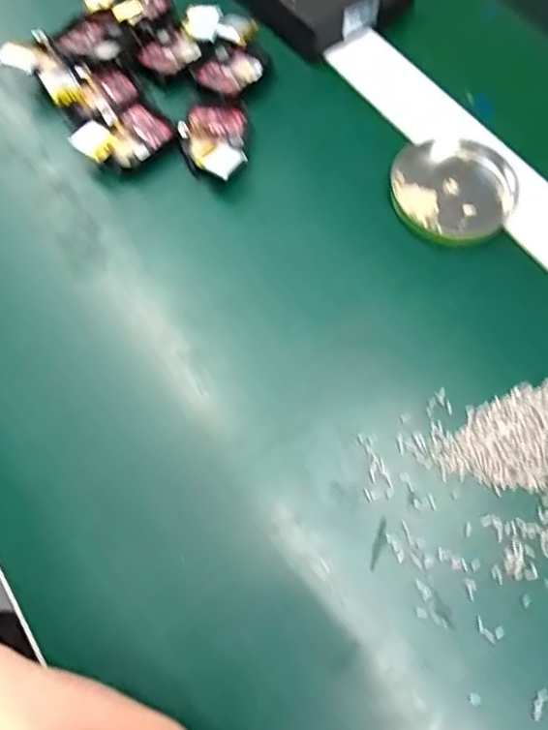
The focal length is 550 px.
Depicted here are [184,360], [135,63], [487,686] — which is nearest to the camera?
[487,686]

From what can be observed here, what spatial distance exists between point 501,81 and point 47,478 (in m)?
0.41

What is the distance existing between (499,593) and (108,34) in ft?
1.23

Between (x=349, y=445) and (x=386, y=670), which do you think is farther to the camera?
(x=349, y=445)

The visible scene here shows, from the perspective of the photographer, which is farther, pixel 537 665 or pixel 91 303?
pixel 91 303

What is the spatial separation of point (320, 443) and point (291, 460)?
0.61 inches

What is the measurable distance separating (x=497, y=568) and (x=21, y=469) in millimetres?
217

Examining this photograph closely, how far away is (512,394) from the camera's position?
259mm

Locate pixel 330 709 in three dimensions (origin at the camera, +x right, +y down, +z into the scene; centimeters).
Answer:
(2.2, 13.6, 21.8)

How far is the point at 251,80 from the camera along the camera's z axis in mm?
334

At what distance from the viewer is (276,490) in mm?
250

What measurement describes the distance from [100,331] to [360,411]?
13.7 cm

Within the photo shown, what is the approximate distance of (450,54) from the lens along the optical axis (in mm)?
399

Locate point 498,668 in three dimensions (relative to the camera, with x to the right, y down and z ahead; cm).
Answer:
(8.9, 12.0, 21.8)

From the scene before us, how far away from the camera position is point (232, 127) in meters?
0.32

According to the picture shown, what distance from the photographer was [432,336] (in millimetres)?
275

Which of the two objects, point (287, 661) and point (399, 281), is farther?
point (399, 281)

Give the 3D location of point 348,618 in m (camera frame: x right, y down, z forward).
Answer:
(0.031, 0.105, 0.229)

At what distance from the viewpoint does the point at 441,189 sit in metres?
0.31

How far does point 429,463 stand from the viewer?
0.25 meters

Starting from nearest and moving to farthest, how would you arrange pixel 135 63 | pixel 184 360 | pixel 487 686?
1. pixel 487 686
2. pixel 184 360
3. pixel 135 63

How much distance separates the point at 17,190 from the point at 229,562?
0.24 metres

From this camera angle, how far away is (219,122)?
1.055ft
